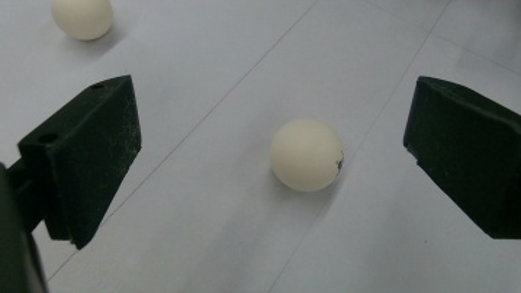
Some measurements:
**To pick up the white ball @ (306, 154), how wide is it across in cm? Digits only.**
3.8

